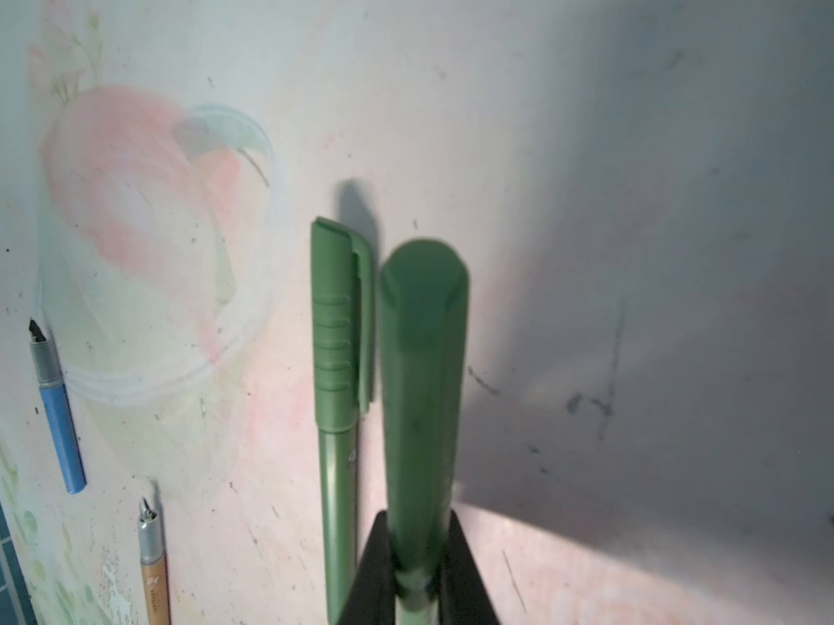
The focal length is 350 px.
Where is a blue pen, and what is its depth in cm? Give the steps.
Position in the image: (44, 348)
Opposite edges: (37, 324), (76, 493)
Apparent size = sqrt((76 - 37)^2 + (493 - 324)^2) = 173 px
Real size: about 11.9 cm
Distance from the camera = focal length * real size / apparent size = 350 * 11.9 / 173 = 24.1 cm
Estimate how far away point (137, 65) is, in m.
0.14
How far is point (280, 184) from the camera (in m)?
0.11
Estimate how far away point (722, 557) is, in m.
0.07
